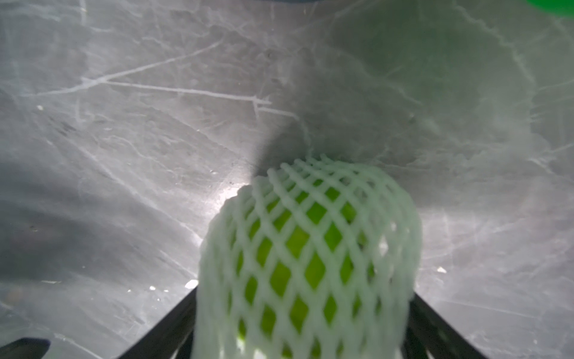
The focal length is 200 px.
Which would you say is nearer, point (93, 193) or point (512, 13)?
point (512, 13)

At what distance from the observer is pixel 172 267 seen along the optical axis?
0.153m

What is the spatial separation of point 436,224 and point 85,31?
21.1cm

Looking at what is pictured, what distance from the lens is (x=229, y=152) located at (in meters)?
0.116

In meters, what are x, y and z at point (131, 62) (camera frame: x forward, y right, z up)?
(0.102, -0.084, 0.054)

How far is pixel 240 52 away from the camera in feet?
0.317

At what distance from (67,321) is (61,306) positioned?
1.9cm

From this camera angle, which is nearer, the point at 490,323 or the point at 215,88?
the point at 215,88

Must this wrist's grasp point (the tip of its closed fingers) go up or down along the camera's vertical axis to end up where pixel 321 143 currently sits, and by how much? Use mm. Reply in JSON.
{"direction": "up", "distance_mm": 67}

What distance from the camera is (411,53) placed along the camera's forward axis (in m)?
0.091

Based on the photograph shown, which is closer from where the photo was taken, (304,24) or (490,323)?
(304,24)

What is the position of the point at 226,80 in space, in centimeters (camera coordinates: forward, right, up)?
(10.2, -3.5, 4.5)

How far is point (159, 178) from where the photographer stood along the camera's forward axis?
0.126 metres

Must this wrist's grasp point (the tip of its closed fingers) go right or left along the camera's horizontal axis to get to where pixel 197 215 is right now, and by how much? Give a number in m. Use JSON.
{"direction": "left", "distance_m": 0.066}

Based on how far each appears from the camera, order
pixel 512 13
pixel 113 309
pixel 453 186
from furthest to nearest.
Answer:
pixel 113 309 → pixel 453 186 → pixel 512 13

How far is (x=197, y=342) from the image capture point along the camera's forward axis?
0.223 ft

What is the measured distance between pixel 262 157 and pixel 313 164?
0.096 ft

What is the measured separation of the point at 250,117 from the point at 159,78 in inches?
1.98

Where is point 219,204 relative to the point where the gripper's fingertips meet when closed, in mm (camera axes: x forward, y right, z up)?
(34, -50, 33)

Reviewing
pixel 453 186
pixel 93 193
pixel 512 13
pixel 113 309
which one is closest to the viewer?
pixel 512 13

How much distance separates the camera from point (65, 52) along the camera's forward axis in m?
0.103

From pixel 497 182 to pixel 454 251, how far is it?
0.152 feet

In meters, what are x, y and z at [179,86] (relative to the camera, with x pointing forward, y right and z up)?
(0.105, -0.061, 0.043)

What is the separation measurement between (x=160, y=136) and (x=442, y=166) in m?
0.159

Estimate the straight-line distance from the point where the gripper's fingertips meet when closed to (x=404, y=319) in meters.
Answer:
0.045

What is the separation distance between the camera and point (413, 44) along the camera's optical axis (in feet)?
0.294

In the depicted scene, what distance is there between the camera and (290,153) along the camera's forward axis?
0.370 feet
